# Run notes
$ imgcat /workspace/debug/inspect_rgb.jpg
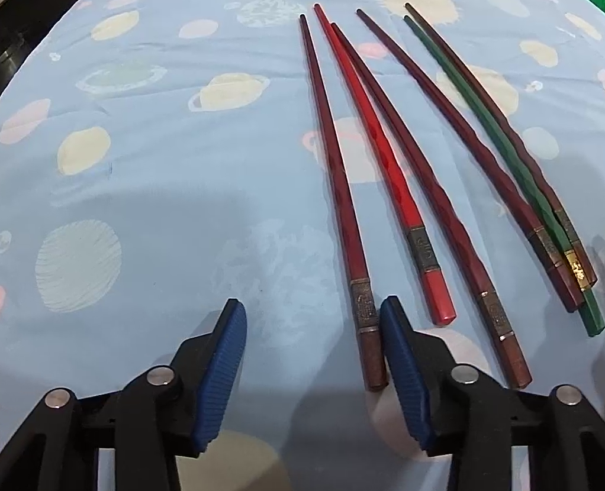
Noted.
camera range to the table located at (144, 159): 17cm
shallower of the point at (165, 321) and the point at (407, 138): the point at (165, 321)
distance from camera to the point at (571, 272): 13cm
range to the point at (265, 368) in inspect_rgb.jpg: 12cm
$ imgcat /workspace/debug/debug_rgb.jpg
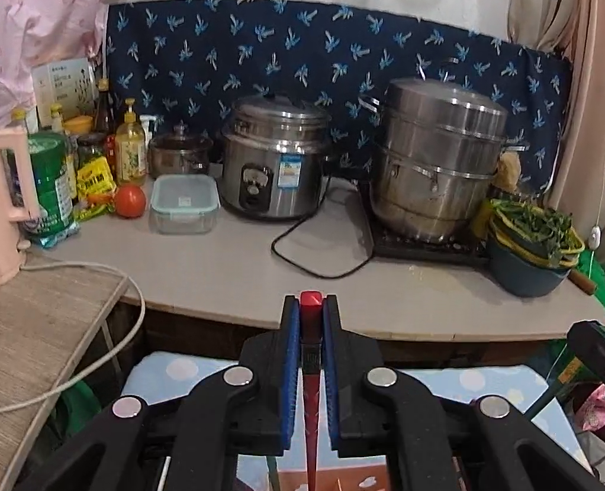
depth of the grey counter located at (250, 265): 69cm
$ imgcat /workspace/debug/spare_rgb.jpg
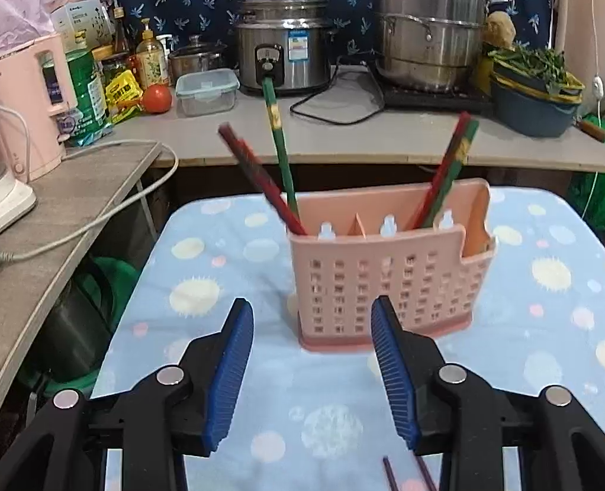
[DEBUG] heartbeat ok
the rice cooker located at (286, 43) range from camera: 75cm
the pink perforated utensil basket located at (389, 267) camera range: 28cm
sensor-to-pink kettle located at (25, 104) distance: 46cm
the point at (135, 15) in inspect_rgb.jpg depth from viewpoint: 24cm
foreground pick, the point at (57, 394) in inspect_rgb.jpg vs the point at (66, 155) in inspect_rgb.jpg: the point at (57, 394) in inspect_rgb.jpg
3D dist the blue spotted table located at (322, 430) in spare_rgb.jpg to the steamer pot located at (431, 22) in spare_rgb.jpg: 75cm
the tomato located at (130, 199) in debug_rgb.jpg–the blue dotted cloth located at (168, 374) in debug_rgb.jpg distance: 43cm
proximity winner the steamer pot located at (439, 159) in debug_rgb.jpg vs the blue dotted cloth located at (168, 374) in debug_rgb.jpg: the blue dotted cloth
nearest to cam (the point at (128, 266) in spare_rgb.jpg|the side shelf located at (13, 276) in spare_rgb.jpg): the side shelf located at (13, 276) in spare_rgb.jpg
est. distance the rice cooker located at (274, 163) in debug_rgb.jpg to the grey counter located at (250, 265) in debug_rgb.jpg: 22cm
